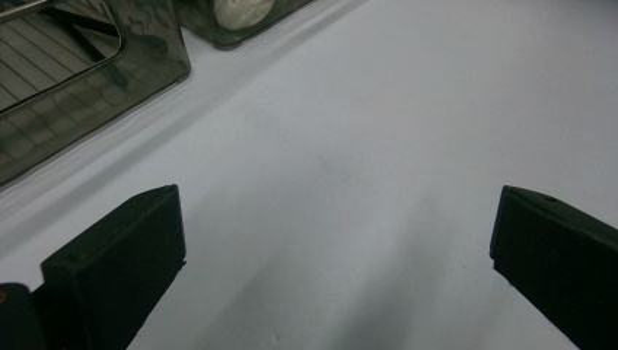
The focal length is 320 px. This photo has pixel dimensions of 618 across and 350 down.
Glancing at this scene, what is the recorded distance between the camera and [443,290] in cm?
12.6

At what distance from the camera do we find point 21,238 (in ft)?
0.425

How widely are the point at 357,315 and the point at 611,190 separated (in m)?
0.148

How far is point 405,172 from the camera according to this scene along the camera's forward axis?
0.160 meters

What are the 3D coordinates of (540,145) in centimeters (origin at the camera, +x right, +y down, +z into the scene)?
(13.0, -1.7, 17.6)

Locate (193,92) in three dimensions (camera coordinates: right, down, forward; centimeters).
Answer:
(-6.8, -4.8, 18.5)

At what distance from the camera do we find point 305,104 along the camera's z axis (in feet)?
0.606

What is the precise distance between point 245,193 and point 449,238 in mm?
94

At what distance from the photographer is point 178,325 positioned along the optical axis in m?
0.114

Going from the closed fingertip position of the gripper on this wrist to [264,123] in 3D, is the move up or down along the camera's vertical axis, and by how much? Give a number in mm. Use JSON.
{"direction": "up", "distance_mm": 36}

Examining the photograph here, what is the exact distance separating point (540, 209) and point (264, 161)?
11.7 cm

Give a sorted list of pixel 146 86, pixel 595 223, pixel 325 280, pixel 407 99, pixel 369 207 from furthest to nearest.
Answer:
pixel 407 99, pixel 146 86, pixel 369 207, pixel 325 280, pixel 595 223

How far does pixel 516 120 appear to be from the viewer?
0.187 metres

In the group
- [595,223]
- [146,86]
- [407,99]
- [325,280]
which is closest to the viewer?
[595,223]

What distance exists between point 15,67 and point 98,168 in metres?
0.102

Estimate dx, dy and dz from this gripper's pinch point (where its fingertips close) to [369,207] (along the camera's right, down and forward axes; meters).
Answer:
(0.018, 0.008, 0.033)

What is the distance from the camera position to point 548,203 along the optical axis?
2.86 inches

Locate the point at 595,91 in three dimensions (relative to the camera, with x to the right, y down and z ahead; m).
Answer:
(0.189, -0.055, 0.208)

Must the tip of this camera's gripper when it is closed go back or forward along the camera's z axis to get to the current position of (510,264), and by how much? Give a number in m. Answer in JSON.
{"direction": "back", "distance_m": 0.036}

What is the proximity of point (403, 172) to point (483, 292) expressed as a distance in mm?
63

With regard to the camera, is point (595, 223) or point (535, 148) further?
point (535, 148)

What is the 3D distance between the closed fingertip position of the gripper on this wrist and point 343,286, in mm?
39

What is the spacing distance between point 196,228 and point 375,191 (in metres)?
0.083

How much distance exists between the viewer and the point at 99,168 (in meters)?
0.151

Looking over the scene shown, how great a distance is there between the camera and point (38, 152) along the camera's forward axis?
0.145 m

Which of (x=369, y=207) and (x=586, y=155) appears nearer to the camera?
(x=369, y=207)

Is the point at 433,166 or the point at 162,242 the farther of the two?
the point at 433,166
